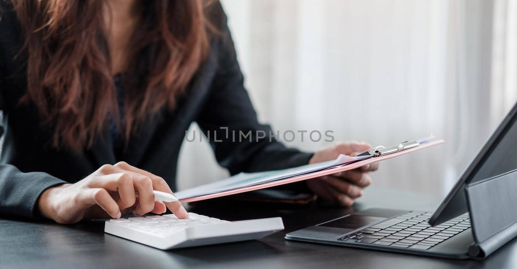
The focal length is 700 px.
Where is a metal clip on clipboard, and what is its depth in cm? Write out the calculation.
Location: (390, 149)
Endpoints: (358, 155), (419, 143)
Apparent size = √((419 − 358)² + (155 − 143)²) = 62 px
True size ≈ 7.1 cm
Depth = focal length × true size ÷ apparent size = 700 × 7.1 ÷ 62 = 80.2 cm
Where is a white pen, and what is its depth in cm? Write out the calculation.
Location: (163, 196)
Endpoints: (135, 191), (178, 200)
Apparent size = √((178 − 135)² + (200 − 191)²) = 44 px
True size ≈ 4.8 cm
Depth = focal length × true size ÷ apparent size = 700 × 4.8 ÷ 44 = 76.4 cm
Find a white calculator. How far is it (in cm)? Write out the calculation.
Location: (189, 230)
Endpoints: (104, 230), (282, 228)
Apparent size = √((282 − 104)² + (230 − 228)²) = 178 px
True size ≈ 18.0 cm
Depth = focal length × true size ÷ apparent size = 700 × 18.0 ÷ 178 = 70.8 cm
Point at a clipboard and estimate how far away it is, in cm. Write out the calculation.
Location: (366, 156)
Endpoints: (180, 201), (443, 141)
Apparent size = √((443 − 180)² + (201 − 141)²) = 270 px
True size ≈ 29.6 cm
Depth = focal length × true size ÷ apparent size = 700 × 29.6 ÷ 270 = 76.7 cm
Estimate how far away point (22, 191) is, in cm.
85.1
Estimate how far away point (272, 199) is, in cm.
101.4
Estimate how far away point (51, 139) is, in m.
1.131
